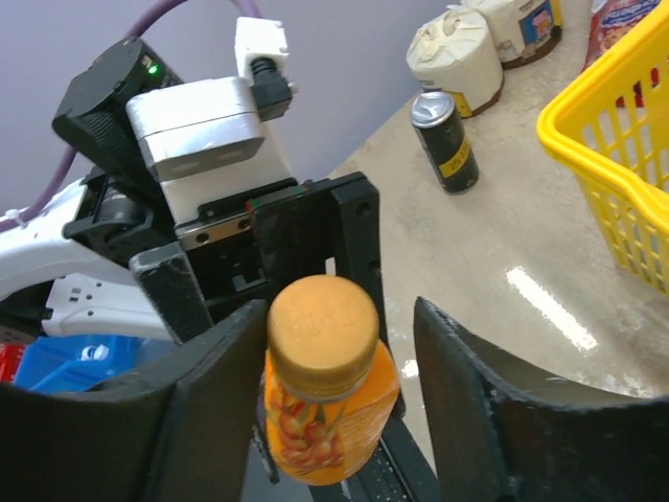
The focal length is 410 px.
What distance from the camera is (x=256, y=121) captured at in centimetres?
14.7

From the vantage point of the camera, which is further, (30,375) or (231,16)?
(30,375)

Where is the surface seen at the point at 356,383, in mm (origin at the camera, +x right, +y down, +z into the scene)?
(5, 44, 143)

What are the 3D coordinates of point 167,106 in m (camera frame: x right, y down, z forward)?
(-0.059, -0.051, 0.137)

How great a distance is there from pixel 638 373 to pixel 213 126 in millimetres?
446

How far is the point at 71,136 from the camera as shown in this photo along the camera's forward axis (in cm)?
21.0

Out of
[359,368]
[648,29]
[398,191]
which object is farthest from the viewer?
[398,191]

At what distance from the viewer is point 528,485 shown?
6.3 centimetres

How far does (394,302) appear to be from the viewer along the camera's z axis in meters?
0.574

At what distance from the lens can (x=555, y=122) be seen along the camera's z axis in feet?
0.946

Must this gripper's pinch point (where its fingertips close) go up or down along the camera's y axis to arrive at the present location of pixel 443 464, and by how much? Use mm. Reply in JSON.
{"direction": "down", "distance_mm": 34}

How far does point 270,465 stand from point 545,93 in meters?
0.612

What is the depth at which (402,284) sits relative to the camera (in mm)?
578

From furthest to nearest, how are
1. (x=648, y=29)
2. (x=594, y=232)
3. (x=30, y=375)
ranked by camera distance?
(x=30, y=375) > (x=594, y=232) > (x=648, y=29)

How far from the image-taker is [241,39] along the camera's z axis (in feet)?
0.521

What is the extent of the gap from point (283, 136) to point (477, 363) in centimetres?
67.0

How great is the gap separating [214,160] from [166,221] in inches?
5.18

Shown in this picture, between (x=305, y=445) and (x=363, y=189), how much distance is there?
11.5cm

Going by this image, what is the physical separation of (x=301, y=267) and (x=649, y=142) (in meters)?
0.345

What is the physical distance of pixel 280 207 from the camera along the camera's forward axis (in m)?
0.192

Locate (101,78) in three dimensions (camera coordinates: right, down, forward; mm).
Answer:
(-119, -88, 201)

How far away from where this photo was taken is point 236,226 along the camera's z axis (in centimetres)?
19.5

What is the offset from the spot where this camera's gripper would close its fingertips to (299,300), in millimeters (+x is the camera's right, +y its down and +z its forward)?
(-14, -2, -1)

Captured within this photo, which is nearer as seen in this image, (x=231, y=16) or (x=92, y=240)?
(x=92, y=240)

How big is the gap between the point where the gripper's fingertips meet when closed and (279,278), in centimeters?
8.0

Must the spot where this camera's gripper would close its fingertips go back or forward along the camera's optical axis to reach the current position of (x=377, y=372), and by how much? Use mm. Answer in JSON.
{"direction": "forward", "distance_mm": 20}

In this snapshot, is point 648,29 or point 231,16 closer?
point 648,29
